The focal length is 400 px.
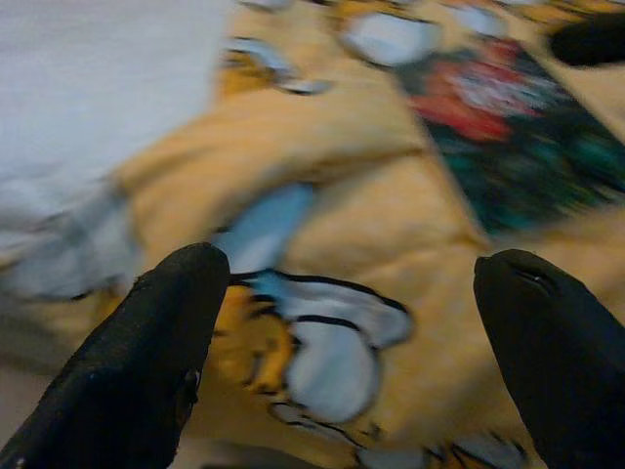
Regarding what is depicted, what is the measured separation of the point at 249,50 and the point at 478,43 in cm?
23.0

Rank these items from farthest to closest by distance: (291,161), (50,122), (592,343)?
(50,122) > (291,161) > (592,343)

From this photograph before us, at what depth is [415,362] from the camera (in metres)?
0.316

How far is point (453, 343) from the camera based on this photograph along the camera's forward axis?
0.984ft

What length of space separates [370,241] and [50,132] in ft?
1.319

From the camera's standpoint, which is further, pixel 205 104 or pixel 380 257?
pixel 205 104

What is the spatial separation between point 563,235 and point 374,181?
5.53 inches

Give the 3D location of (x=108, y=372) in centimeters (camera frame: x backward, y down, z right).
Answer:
(-5.7, 2.0, -3.0)

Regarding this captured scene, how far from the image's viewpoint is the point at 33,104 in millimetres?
503

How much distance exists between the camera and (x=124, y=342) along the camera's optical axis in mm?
61

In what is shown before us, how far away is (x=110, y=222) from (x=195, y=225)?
0.113 m

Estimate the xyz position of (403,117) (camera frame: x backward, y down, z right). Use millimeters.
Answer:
(-327, -97, 72)

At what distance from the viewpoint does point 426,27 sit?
0.421 m

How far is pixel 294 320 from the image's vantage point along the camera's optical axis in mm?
333

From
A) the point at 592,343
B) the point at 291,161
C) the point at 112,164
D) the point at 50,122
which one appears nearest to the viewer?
the point at 592,343

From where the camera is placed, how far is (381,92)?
1.105ft

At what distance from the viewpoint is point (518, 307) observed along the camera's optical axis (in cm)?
8.3

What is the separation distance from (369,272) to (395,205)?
55 millimetres

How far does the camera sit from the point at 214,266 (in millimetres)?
92

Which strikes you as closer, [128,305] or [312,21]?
[128,305]

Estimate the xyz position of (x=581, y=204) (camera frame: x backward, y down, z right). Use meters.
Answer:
(-0.287, -0.022, 0.192)

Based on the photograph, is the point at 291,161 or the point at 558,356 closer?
the point at 558,356

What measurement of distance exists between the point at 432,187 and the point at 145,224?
0.238m
